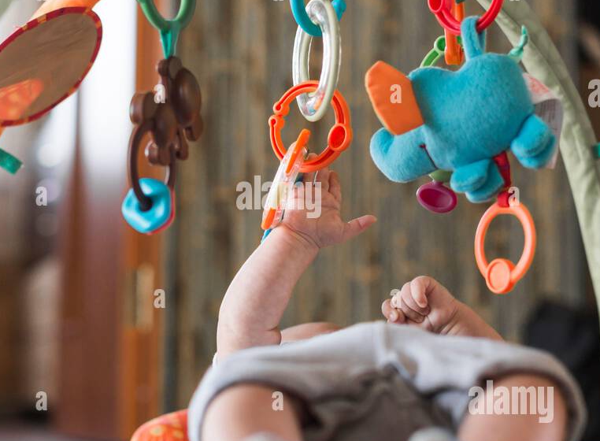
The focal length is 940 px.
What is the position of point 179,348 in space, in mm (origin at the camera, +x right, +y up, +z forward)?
(-266, -283, 2071)

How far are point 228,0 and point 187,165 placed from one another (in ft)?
1.31

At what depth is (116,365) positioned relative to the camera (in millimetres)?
2125

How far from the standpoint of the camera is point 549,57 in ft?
2.90

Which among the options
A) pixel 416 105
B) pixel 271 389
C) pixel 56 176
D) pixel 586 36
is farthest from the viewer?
pixel 56 176

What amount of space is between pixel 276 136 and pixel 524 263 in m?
0.21

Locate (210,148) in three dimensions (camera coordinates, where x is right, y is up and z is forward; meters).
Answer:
(-0.20, 0.16, 2.13)

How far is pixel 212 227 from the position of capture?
2.11 meters

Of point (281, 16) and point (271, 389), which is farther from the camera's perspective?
point (281, 16)

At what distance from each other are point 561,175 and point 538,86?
5.89 feet

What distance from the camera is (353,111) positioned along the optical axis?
85.7 inches

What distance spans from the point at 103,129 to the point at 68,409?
2.41ft

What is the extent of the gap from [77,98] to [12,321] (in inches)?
48.9

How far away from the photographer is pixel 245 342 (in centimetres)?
63

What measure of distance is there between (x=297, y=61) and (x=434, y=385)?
324mm

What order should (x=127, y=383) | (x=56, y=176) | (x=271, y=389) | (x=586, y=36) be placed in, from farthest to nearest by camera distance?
1. (x=56, y=176)
2. (x=586, y=36)
3. (x=127, y=383)
4. (x=271, y=389)

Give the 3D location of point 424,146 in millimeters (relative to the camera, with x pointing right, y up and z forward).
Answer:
(86, 51, 656)

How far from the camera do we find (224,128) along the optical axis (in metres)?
2.14

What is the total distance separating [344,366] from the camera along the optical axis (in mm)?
555

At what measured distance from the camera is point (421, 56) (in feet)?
7.64

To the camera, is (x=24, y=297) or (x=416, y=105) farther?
(x=24, y=297)

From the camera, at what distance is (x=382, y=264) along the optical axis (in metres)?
2.22

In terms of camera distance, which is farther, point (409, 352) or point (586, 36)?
point (586, 36)
